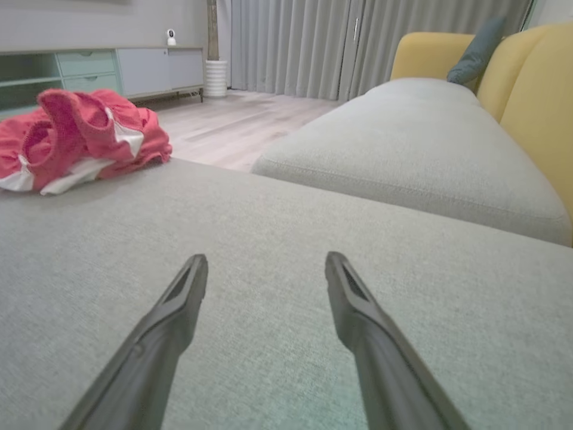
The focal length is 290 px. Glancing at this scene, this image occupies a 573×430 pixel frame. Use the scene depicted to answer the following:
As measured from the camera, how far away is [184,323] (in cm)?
7.9

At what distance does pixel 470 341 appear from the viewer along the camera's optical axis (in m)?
0.165

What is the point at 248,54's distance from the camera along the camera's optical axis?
3.860 meters

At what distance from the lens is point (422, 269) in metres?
0.223

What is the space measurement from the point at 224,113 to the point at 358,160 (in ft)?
7.750

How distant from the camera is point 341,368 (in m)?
0.145

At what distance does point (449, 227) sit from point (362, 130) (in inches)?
17.05

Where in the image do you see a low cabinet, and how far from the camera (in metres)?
(59, 71), 1.776 metres

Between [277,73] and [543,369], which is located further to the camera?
[277,73]

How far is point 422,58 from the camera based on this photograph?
95.27 inches

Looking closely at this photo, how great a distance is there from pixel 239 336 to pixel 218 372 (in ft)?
0.076

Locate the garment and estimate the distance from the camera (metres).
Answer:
(64, 140), 0.299 metres

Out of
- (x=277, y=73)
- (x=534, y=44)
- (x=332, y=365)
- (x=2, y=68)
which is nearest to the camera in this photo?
(x=332, y=365)

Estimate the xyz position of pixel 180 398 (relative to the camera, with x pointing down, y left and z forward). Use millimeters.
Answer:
(86, 49, 126)

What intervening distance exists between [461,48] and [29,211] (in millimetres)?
2749

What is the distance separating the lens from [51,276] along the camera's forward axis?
190 millimetres

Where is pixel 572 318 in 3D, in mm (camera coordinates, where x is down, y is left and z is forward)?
(66, -182, 189)

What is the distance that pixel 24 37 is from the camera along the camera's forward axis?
5.871ft

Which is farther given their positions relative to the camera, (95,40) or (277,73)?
(277,73)
